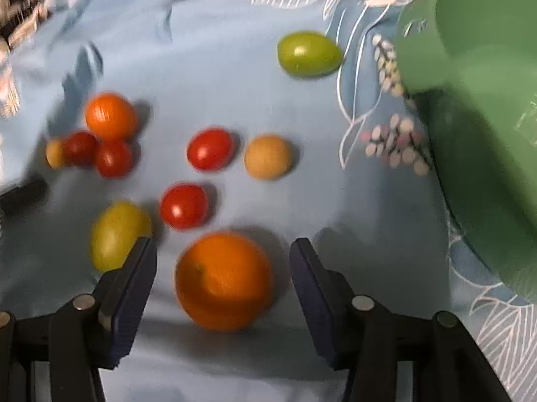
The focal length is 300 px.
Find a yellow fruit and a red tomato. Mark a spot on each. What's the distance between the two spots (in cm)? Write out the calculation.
Yellow fruit: pixel (268, 154), depth ≈ 15.7 cm
Red tomato: pixel (184, 203), depth ≈ 15.9 cm
Gap in the image plane ≈ 5.1 cm
Depth gap = 15.9 - 15.7 = 0.2 cm
Total distance = √(gap in the image plane² + depth gap²) = √(5.1² + 0.2²) = 5.1 cm
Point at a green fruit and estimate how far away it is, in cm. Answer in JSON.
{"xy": [307, 53], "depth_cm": 18.3}
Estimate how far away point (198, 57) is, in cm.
25.2
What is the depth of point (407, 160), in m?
0.119
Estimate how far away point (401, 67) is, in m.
0.099
